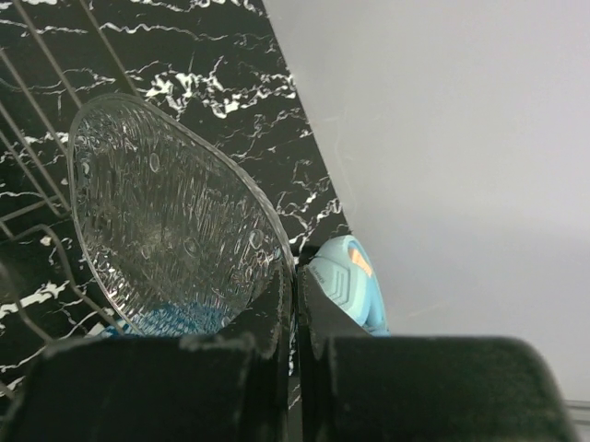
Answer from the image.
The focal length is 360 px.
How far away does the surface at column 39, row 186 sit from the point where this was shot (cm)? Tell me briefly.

About 26.5 cm from the camera.

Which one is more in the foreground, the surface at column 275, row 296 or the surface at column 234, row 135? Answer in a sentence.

Pretty sure it's the surface at column 275, row 296.

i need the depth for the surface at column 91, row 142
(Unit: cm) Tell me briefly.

Around 17.4 cm.

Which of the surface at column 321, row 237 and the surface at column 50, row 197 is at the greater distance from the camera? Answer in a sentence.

The surface at column 321, row 237 is further away.

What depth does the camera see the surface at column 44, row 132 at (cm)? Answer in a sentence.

Its depth is about 27.5 cm.

